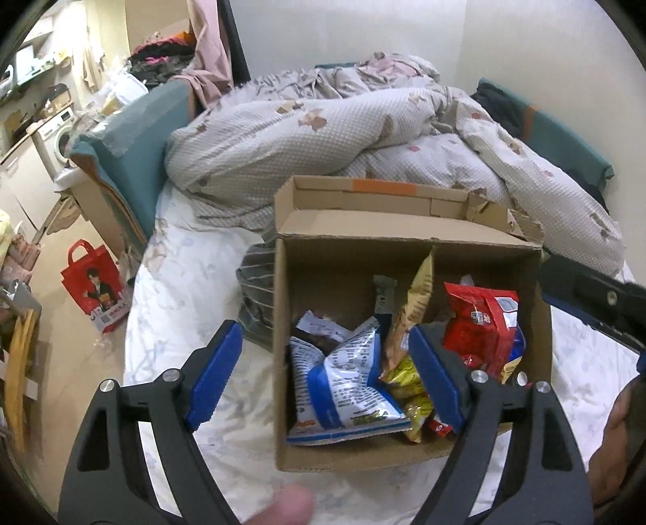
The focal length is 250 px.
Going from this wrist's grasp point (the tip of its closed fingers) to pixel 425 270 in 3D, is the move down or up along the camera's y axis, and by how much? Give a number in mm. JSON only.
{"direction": "up", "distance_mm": 26}

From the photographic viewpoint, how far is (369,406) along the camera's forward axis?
16.2cm

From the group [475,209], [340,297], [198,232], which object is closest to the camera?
[340,297]

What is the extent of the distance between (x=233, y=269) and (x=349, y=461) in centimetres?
29.1

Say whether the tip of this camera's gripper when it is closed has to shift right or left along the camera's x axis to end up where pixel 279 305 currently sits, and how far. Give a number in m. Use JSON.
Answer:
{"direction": "left", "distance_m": 0.032}

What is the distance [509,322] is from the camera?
172 mm

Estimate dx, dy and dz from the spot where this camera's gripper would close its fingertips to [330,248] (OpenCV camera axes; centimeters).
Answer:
(0.5, -4.3, 7.5)

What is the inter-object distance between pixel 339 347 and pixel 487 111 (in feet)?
4.098

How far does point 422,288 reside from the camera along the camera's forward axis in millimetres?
188

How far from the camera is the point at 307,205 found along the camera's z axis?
346 millimetres

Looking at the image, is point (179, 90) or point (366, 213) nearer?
point (366, 213)

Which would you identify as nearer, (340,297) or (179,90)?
(340,297)

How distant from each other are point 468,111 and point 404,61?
84.8cm

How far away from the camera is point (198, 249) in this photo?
370 mm

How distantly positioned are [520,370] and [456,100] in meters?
0.698

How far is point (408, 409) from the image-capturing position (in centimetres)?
18.4

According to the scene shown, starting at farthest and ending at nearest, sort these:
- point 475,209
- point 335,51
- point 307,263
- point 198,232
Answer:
1. point 335,51
2. point 198,232
3. point 475,209
4. point 307,263

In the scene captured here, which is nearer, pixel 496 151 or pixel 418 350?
pixel 418 350

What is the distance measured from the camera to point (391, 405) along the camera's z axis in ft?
0.546

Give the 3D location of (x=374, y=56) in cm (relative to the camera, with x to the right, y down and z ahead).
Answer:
(27.8, -111.8, 101.7)

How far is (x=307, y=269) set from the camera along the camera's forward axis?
0.870 feet

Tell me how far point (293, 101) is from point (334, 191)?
1.043 feet

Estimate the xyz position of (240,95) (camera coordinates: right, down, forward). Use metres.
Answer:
(-0.318, -0.616, 0.749)

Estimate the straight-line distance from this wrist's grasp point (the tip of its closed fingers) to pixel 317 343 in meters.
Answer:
0.111

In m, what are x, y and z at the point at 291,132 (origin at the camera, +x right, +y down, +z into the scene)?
(-0.052, -0.197, 0.350)

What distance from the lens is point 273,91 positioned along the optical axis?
844 millimetres

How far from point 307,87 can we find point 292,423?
3.854 feet
